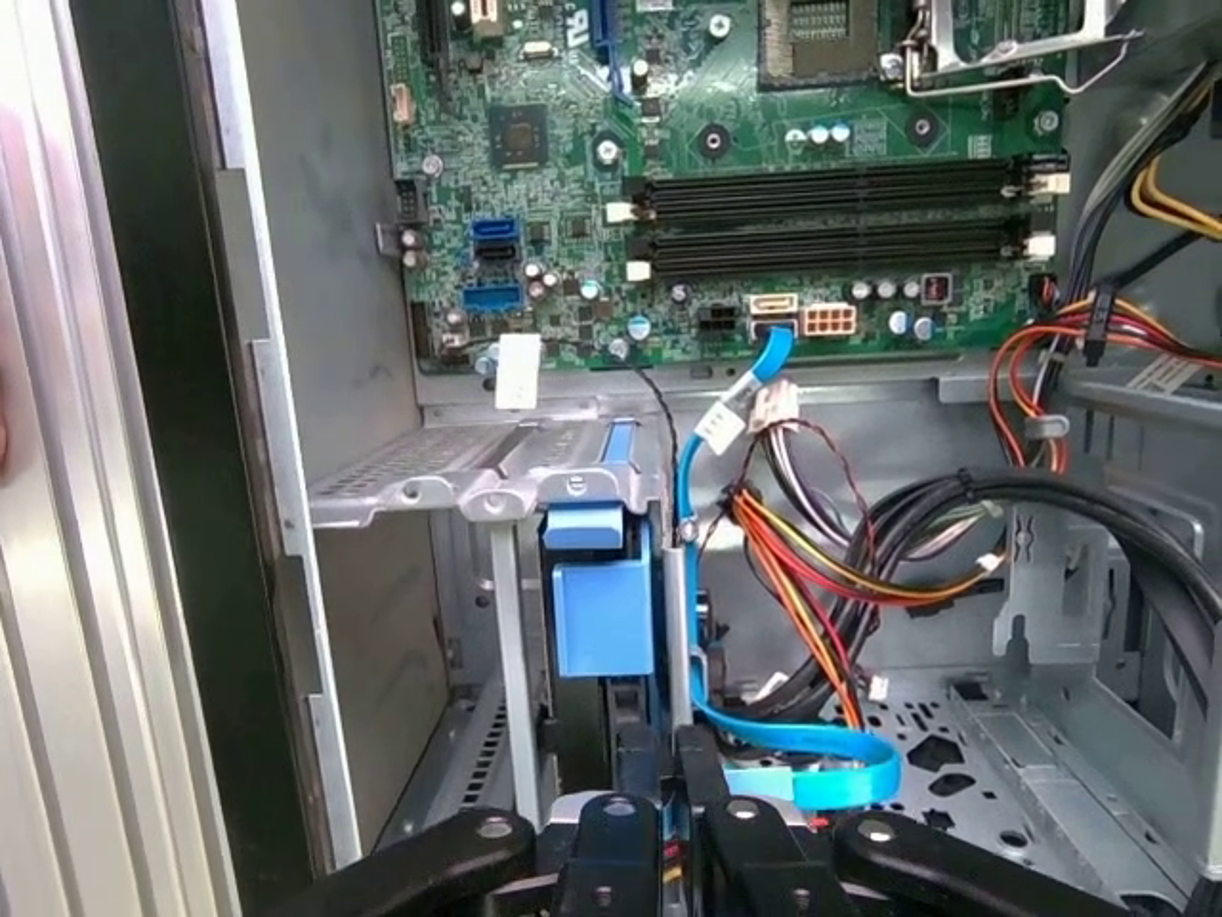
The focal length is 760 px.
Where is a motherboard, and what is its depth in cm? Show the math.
Location: (652, 182)
Edge pixels: (398, 186), (1066, 186)
Span in the image = 1066 - 398 = 668 px
True span ~ 23.4 cm
Depth = focal length * true span / span in the image = 760 * 23.4 / 668 = 26.6 cm
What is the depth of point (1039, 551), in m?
0.258
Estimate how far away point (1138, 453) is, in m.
0.238
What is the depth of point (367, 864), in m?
0.097
